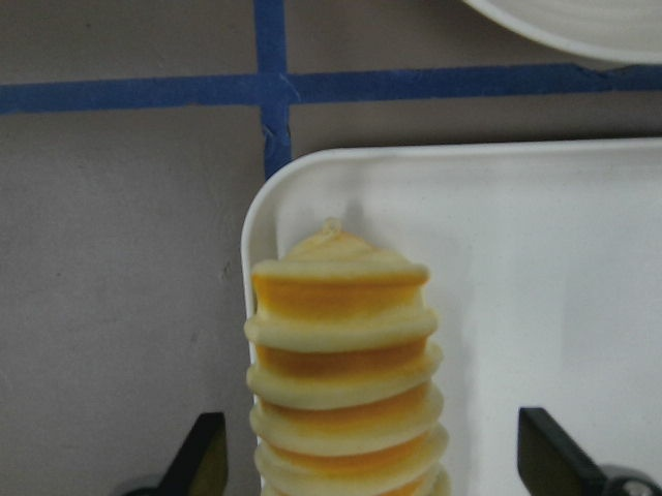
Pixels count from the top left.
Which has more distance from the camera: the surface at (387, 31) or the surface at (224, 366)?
surface at (224, 366)
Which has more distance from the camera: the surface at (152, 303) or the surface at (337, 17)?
surface at (152, 303)
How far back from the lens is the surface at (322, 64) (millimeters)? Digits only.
164
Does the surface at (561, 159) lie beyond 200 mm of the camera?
No
